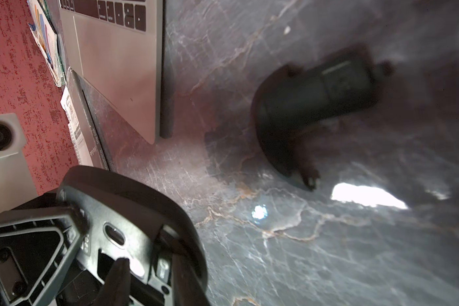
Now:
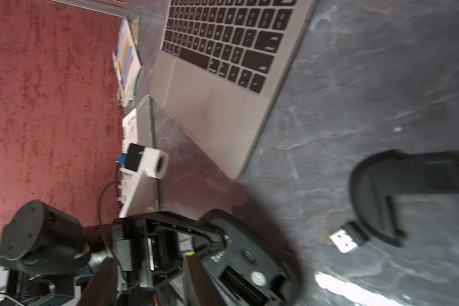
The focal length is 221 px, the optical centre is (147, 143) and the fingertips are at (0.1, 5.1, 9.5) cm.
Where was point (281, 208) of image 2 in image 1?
[201, 165]
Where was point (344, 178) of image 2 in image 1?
[247, 114]
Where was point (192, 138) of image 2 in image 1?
[111, 105]
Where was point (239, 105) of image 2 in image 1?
[134, 52]
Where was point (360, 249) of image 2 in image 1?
[277, 199]
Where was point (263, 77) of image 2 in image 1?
[143, 7]
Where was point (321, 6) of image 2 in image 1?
out of view
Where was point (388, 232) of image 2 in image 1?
[296, 175]
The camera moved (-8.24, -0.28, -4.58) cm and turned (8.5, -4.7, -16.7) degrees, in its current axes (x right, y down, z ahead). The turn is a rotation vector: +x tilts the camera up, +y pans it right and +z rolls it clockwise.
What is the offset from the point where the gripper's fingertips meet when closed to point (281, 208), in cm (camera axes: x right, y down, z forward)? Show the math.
Match in image 1: (201, 165)
Lens distortion: small
Without the rotation = (201, 165) rotated by (-8.5, 4.7, 16.7) degrees = (208, 218)
Disparity in x = 208 - 281 = -73 px
Pixels from centre = 208 - 147 = 61 px
Depth = (focal length · move right - pixels from centre · move ahead) / disparity = (221 · (-8.24) - 61 · (-4.58)) / (-73) = (-1821.04 - (-279.38)) / (-73) = -1541.66 / (-73) = 21.1 cm
Right of the camera ≈ 12.9 cm
Down from the camera ≈ 5.8 cm
Offset = (right, down, depth) - fingertips = (12.9, 5.8, 21.1) - (0.1, 5.1, 9.5) = (12.8, 0.7, 11.6) cm
Between the fingers? no
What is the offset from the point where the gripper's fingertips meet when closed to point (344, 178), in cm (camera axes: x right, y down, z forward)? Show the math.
Match in image 1: (247, 114)
Lens distortion: small
Without the rotation = (247, 114) rotated by (-8.5, 4.7, 16.7) degrees = (269, 180)
Disparity in x = 269 - 344 = -75 px
Pixels from centre = 269 - 147 = 122 px
Depth = (focal length · move right - pixels from centre · move ahead) / disparity = (221 · (-8.24) - 122 · (-4.58)) / (-75) = (-1821.04 - (-558.76)) / (-75) = -1262.28 / (-75) = 16.8 cm
Right of the camera ≈ 15.1 cm
Down from the camera ≈ 2.5 cm
Offset = (right, down, depth) - fingertips = (15.1, 2.5, 16.8) - (0.1, 5.1, 9.5) = (15.0, -2.6, 7.3) cm
Between the fingers? no
